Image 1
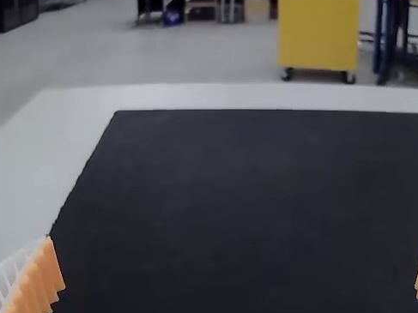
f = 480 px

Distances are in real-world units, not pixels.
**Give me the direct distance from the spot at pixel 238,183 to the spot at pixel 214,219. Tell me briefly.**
Approximately 0.092 m.

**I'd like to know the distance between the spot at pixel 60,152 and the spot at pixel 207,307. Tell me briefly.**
It's about 0.436 m.

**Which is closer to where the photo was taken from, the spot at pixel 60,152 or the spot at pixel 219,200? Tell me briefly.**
The spot at pixel 219,200 is closer.

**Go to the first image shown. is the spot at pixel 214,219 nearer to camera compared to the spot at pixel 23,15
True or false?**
True

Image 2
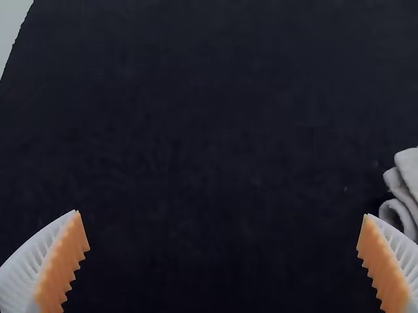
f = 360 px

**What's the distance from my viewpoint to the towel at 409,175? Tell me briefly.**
0.199 m from the camera.

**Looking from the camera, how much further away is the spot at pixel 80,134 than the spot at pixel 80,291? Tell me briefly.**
The spot at pixel 80,134 sits 0.056 m further back.

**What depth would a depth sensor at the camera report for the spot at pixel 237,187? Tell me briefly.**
Roughly 0.219 m from the viewpoint.

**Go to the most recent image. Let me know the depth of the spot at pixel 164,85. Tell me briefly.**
Its depth is about 0.260 m.

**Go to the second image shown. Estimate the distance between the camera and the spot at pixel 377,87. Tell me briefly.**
Maybe 0.284 m.

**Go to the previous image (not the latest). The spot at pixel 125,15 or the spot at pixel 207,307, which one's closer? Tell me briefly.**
The spot at pixel 207,307 is closer to the camera.

